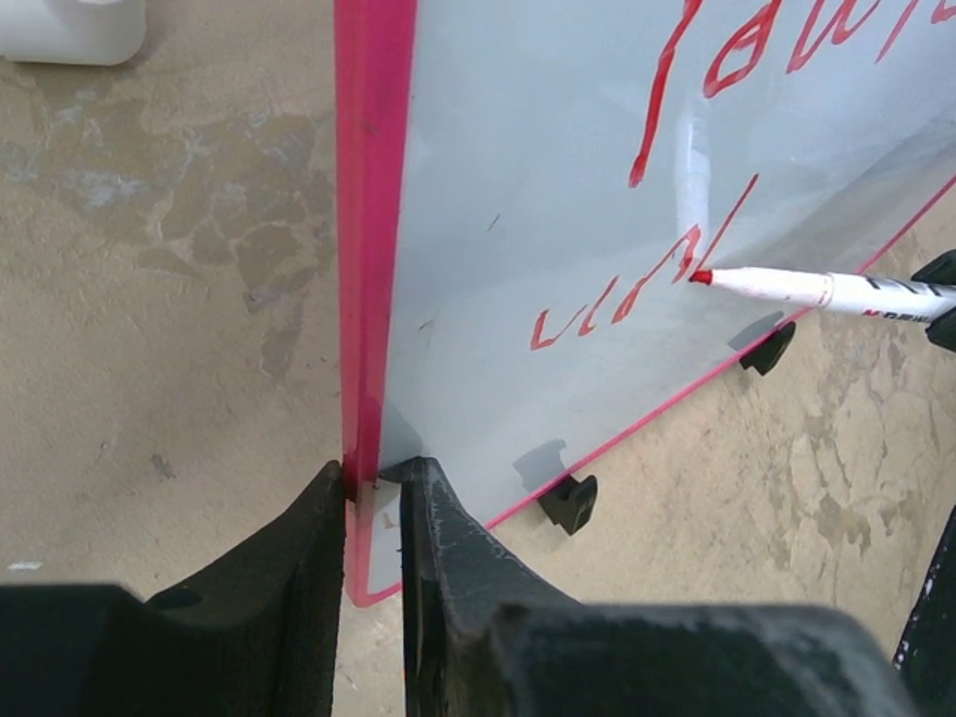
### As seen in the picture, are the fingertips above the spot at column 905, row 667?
Yes.

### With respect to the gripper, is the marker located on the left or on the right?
Right.

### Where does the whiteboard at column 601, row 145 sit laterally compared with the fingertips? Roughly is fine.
Roughly 4 cm right.

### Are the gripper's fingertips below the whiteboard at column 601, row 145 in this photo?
Yes.

